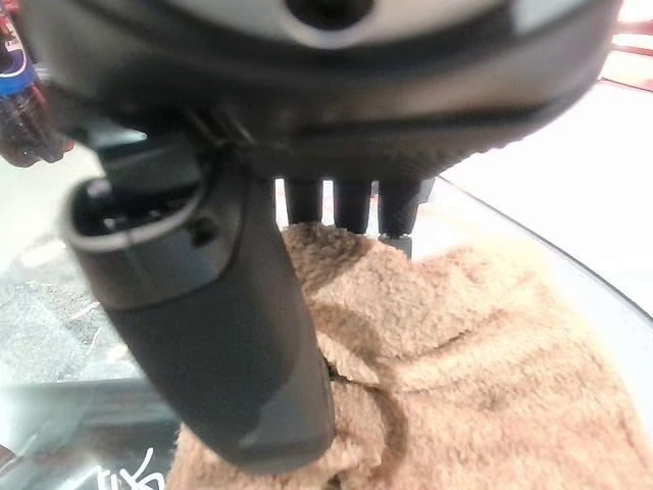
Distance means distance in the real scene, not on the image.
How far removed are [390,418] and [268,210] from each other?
0.064 metres

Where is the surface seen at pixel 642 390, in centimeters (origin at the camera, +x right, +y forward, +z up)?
(16.8, 16.0, -7.1)

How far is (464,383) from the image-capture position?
0.274 feet

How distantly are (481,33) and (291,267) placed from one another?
51 millimetres

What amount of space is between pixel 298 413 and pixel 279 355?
1.8 cm

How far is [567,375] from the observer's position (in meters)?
0.084

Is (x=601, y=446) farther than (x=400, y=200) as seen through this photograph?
No

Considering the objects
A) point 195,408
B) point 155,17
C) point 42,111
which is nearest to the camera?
point 155,17

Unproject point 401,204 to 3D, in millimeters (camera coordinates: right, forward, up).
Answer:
(31, 122, 20)

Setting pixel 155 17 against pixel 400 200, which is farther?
pixel 400 200

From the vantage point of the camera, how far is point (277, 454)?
2.89 inches

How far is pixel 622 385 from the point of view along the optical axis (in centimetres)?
8.4

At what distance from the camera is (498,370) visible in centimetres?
8.3

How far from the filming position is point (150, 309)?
0.166ft

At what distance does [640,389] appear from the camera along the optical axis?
0.525 ft

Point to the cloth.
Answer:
(450, 336)

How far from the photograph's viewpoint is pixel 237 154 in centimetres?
5.6
